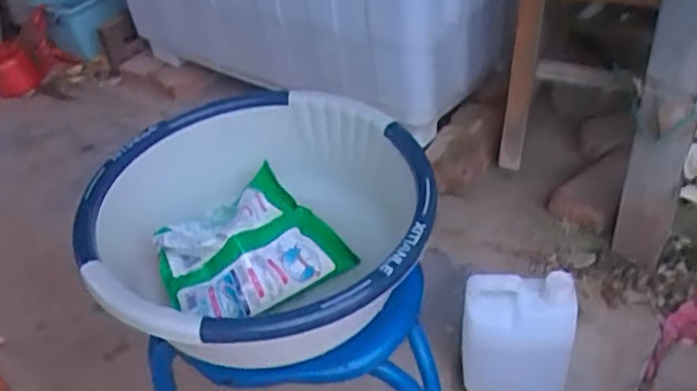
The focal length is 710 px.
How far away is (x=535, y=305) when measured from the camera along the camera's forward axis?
980 mm

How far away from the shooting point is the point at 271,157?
2.858 feet

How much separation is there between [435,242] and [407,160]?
609 mm

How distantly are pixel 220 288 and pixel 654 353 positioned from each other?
76.2 cm

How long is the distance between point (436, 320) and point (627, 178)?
39.7cm

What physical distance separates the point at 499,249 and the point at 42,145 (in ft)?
4.22

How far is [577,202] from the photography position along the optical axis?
127.2 cm

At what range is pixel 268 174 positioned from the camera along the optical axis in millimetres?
848

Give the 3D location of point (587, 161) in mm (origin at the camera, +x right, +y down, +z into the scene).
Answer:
(481, -68, 1437)

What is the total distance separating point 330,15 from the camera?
4.967ft

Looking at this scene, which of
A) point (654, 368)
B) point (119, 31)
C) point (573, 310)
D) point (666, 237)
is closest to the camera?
point (573, 310)

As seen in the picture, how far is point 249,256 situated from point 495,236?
0.71 meters

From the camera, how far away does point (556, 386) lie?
3.344 ft

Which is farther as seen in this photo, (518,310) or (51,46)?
(51,46)

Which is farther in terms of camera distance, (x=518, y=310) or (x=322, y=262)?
(x=518, y=310)

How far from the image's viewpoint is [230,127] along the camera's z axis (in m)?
0.86

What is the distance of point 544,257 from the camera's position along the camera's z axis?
1.28 m

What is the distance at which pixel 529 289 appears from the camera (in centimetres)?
97.8

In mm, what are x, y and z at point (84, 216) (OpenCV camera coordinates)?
(-261, 21, 704)

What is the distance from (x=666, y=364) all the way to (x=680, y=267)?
19.5 cm

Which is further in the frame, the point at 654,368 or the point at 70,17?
the point at 70,17

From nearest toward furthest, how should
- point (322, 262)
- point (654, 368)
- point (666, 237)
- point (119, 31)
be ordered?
point (322, 262), point (654, 368), point (666, 237), point (119, 31)

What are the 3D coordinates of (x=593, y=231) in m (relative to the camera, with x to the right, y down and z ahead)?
(0.441, 0.064, 1.280)
